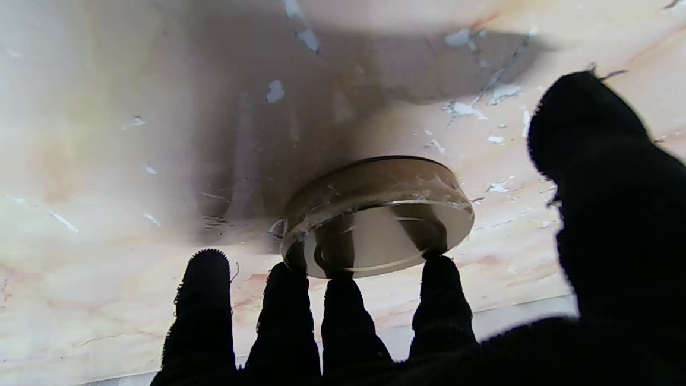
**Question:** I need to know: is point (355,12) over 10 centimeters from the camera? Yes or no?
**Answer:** No

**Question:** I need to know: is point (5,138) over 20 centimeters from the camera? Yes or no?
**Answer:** No

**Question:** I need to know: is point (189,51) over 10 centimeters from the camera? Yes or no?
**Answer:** No

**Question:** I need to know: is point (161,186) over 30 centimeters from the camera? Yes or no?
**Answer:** No

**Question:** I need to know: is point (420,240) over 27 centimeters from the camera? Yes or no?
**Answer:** No

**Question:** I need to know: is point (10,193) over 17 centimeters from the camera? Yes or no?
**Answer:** No

